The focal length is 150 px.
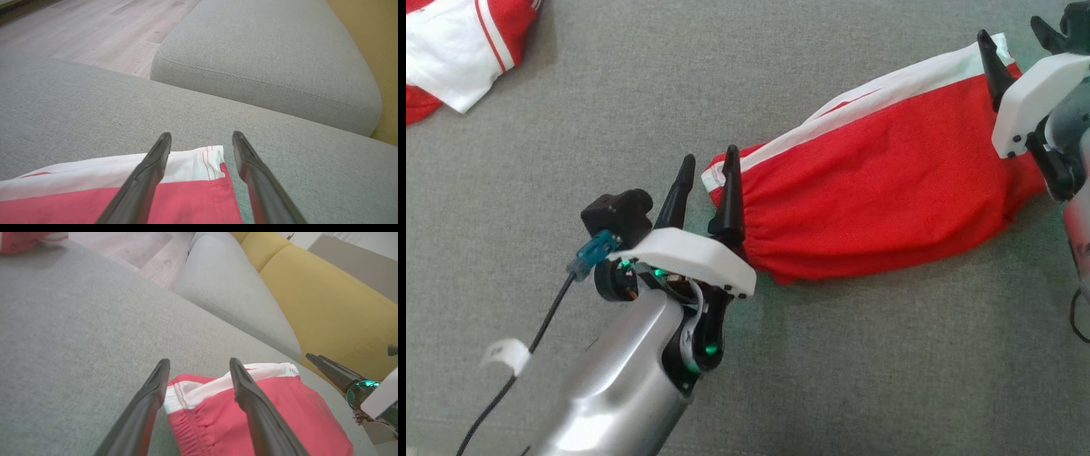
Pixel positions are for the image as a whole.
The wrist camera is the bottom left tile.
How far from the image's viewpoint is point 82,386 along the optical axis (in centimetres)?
11.9

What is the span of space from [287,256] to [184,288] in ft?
3.483

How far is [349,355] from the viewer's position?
55.3 centimetres

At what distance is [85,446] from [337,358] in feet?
2.574

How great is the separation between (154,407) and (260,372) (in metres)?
0.215

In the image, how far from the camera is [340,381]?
0.254 meters

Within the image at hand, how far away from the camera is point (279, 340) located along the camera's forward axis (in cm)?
55.9

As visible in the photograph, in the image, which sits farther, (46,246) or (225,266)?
(225,266)

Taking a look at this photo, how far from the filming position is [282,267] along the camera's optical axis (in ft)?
3.633

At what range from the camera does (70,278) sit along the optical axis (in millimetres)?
181

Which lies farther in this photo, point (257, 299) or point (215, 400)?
point (257, 299)

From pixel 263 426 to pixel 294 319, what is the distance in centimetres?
91.4

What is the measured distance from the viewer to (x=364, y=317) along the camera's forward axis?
0.540 m

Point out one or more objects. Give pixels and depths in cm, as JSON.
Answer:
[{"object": "yellow backrest", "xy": [326, 303], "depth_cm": 69.0}]

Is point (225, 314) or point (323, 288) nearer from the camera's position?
point (225, 314)

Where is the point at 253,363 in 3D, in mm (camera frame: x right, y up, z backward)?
(95, -23, -269)

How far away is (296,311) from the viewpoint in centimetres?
82.0

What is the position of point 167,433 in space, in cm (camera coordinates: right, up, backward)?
(-2.8, -7.1, -13.1)
